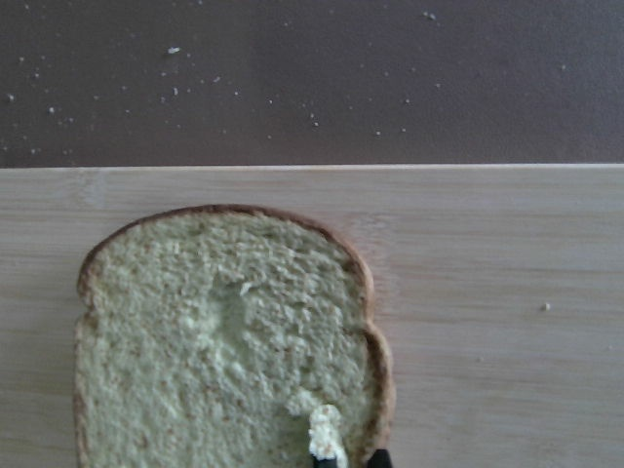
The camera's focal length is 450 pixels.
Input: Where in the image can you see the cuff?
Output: I don't see a cuff.
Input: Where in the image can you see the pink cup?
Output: I don't see the pink cup anywhere in the frame.
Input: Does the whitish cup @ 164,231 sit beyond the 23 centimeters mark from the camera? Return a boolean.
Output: I don't see the whitish cup anywhere in the frame.
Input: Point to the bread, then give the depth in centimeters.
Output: 215,341, 15.5 centimeters
